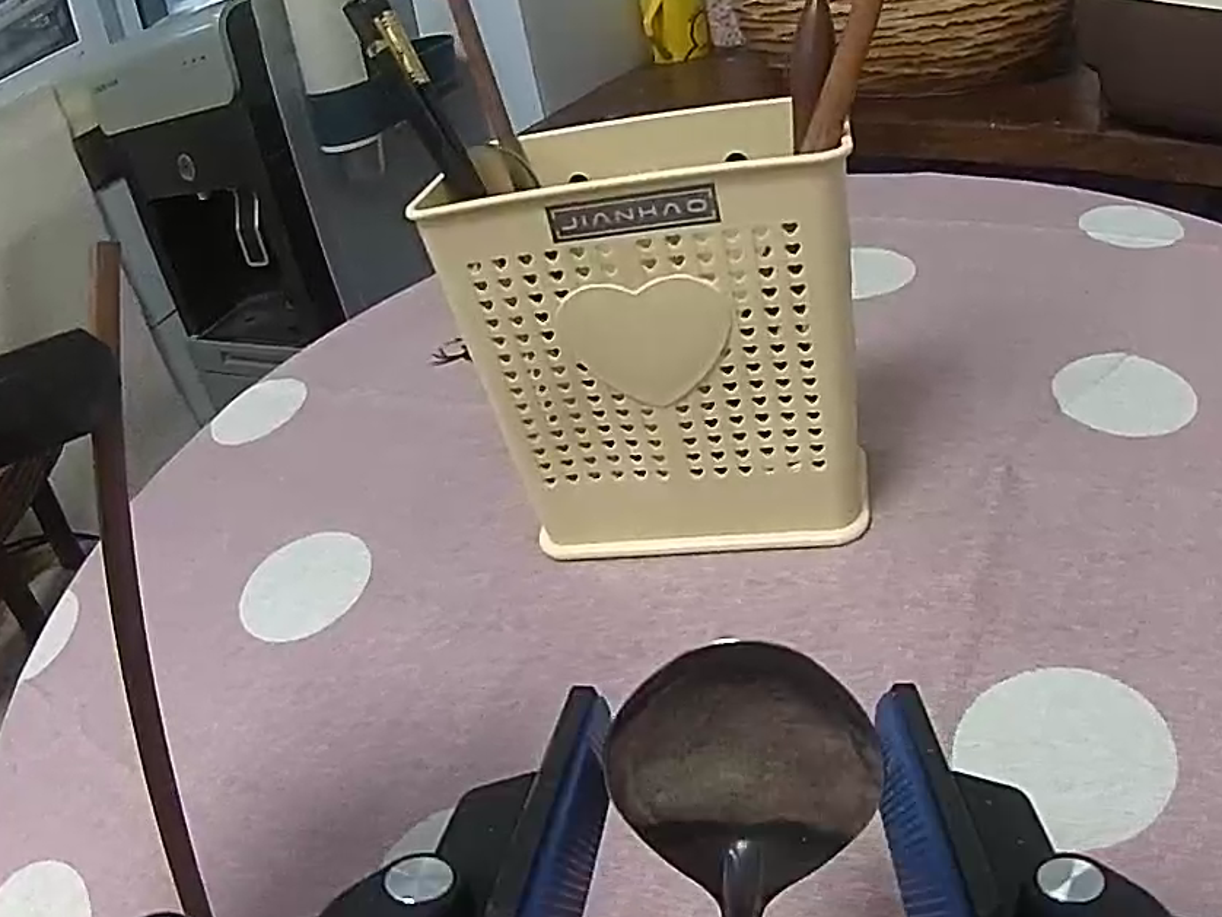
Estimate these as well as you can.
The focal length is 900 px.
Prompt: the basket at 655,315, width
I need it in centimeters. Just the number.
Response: 13.0

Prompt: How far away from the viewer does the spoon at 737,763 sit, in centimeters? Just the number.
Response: 11.9

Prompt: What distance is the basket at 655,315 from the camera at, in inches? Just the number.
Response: 11.1

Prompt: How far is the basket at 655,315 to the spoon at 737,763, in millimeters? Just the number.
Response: 189

